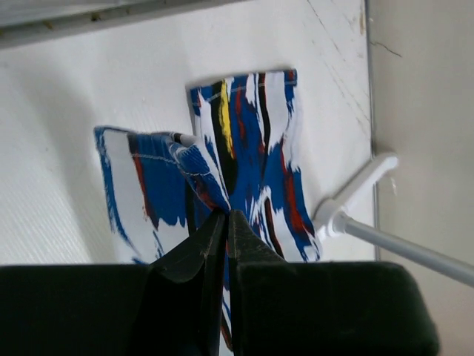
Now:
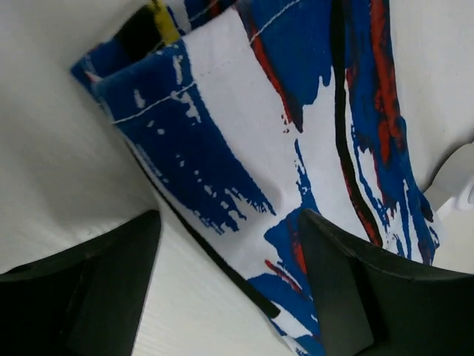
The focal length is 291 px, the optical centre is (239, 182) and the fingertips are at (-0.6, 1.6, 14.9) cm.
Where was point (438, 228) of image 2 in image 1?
[320, 247]
